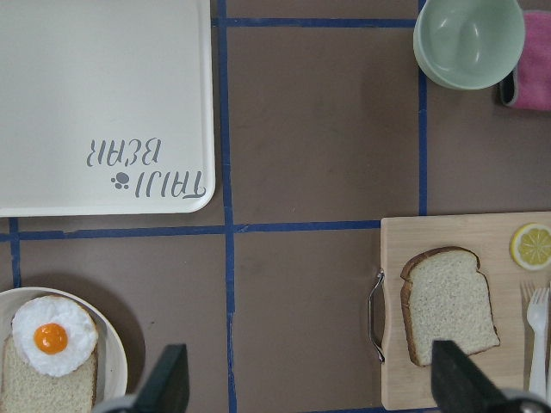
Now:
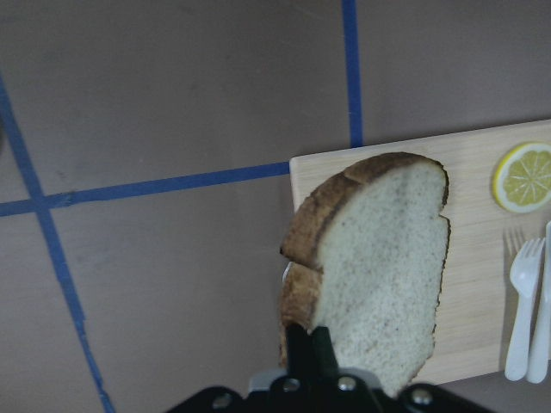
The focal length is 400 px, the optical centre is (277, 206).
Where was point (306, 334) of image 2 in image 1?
on the gripper
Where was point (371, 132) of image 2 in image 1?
[432, 208]
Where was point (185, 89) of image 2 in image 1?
[325, 171]
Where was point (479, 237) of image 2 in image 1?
[503, 284]
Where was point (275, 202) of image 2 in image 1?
[369, 245]
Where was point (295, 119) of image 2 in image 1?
[386, 194]
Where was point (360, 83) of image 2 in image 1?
[426, 178]
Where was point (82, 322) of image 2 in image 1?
[233, 313]
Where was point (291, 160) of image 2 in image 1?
[382, 219]
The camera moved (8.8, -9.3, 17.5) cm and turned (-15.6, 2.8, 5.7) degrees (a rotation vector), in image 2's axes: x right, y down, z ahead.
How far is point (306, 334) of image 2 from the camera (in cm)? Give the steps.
In image 1: it moves with the camera, so can't triangulate
Estimated depth ≈ 14.9 cm
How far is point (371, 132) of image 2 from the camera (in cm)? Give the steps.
In image 1: (432, 208)
Lens distortion: small
Corrected for the turn = (432, 208) rotated by (15.6, -2.8, -5.7) degrees = (410, 82)
Shift in y = 82 - 132 = -50 px
Pixels from centre = 82 - 206 = -124 px
Depth = (focal length · move down - pixels from centre · move ahead) / shift = (400 · (-9.3) - (-124) · 17.5) / (-50) = (-3720 - (-2170)) / (-50) = -1550 / (-50) = 31.0 cm
